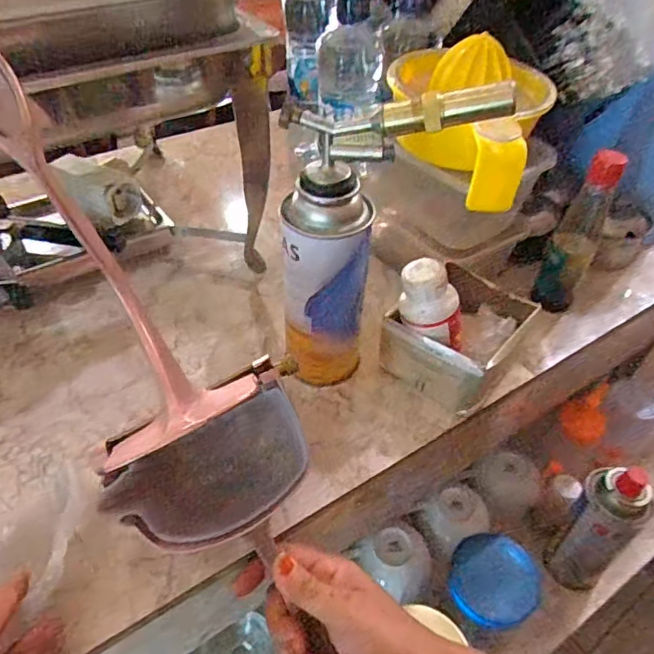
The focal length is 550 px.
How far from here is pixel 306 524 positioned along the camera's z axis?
391mm

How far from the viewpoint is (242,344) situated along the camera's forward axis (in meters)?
0.507

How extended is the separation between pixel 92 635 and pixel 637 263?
0.633m

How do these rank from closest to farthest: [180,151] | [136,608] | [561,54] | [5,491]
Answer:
[136,608] < [5,491] < [561,54] < [180,151]

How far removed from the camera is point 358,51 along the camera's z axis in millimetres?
515

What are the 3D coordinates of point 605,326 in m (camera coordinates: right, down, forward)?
(0.284, 0.000, 0.557)

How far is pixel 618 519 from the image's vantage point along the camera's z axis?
54.0cm

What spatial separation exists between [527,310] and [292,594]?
0.288 metres

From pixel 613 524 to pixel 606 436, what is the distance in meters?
0.201

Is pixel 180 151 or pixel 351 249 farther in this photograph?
pixel 180 151

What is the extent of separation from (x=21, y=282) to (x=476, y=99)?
43.6cm

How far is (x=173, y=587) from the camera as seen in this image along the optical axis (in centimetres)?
35.4

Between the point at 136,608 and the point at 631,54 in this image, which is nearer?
the point at 136,608

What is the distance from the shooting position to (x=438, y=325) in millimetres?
422

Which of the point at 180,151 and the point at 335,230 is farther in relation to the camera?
the point at 180,151

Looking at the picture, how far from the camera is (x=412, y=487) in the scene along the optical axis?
0.663m

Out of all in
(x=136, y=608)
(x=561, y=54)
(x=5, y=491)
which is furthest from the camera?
(x=561, y=54)

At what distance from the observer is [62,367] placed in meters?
0.485

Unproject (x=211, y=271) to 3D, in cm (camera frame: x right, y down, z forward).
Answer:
(-12.3, -5.9, 58.0)

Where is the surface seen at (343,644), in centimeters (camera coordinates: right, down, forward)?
(1.0, 19.3, 33.2)

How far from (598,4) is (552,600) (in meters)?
0.632

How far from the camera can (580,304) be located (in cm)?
55.1

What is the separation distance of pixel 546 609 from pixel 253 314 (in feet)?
1.620
